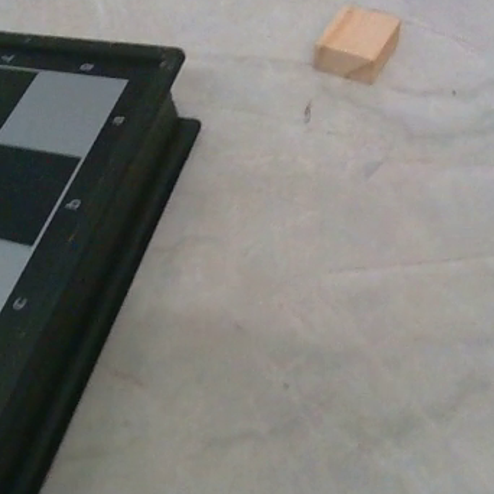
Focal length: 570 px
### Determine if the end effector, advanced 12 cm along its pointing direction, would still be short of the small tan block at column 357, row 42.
Yes.

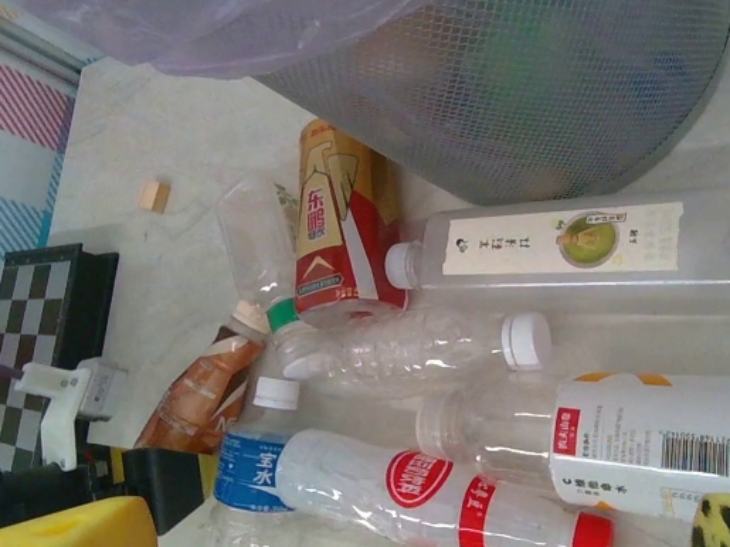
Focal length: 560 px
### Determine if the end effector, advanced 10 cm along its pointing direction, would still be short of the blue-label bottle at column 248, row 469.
Yes.

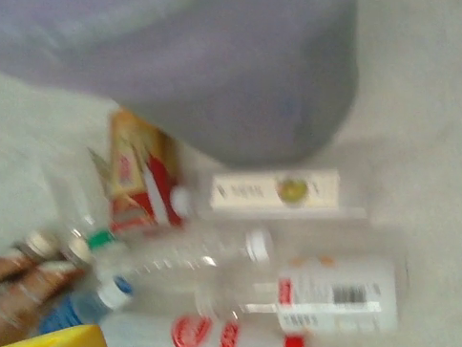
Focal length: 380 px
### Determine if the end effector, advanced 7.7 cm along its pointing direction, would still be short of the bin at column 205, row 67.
Yes.

